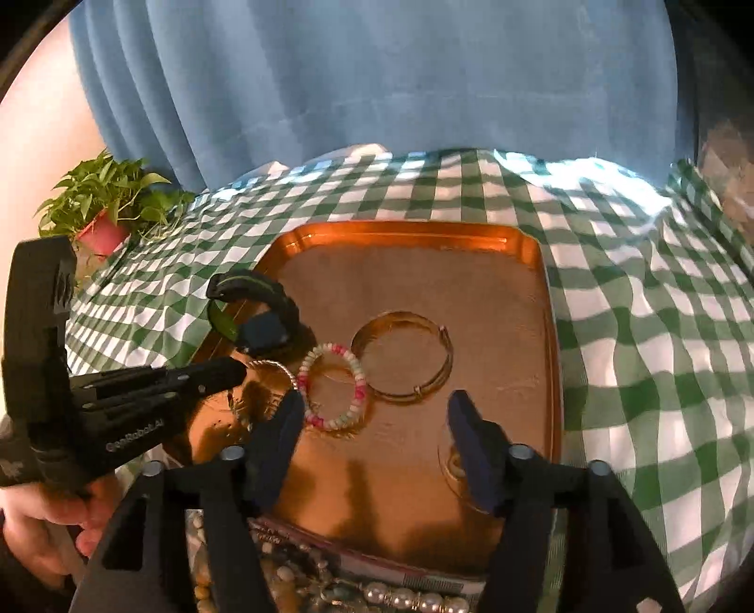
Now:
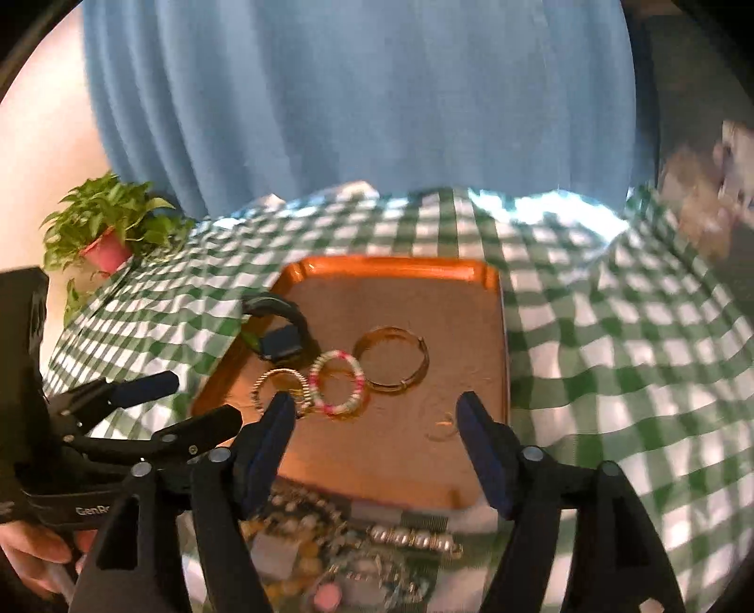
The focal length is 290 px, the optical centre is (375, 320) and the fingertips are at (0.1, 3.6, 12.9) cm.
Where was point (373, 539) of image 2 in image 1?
[367, 598]
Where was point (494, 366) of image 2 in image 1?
[537, 368]
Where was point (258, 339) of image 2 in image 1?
[238, 326]
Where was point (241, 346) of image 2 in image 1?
[219, 335]
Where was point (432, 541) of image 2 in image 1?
[443, 608]
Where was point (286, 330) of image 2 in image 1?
[269, 316]
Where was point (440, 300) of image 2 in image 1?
[466, 276]
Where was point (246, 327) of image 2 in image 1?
[228, 312]
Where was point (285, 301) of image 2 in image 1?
[265, 280]
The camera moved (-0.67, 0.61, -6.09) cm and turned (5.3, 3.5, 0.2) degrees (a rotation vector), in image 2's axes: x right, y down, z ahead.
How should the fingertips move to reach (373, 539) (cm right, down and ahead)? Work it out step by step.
Same point in image 1: (367, 598)
Lens distortion: too large to triangulate
Depth by eye ≈ 13.6 cm
Right of the camera ≈ -0.1 cm
Down from the camera ≈ 13.0 cm
Offset = (right, down, depth) - fingertips = (-0.1, 13.0, 13.6) - (0.1, 3.6, 12.9) = (-0.2, 9.4, 0.7) cm
If I closed now, would that point be between the fingertips? no
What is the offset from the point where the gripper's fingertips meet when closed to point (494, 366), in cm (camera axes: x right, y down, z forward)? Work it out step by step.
Same point in image 1: (537, 368)
Lens distortion: significant, but it mostly cancels in the depth
With the camera's turn undone = (537, 368) rotated by (-5.3, -3.5, -0.2) degrees = (518, 394)
Shift in y = 394 - 366 = 28 px
Pixels from centre = 394 - 320 = 74 px
Depth = (focal length × move down - pixels from centre × move ahead) / shift = (290 × 0.61 - 74 × (-6.09)) / 28 = (176.9 - (-450.66)) / 28 = 627.56 / 28 = 22.4 cm
Right of the camera ≈ 9.9 cm
Down from the camera ≈ 3.8 cm
Offset = (right, down, depth) - fingertips = (9.9, 3.8, 22.4) - (0.1, 3.6, 12.9) = (9.8, 0.2, 9.5) cm
If I closed now, would that point be between the fingertips? no
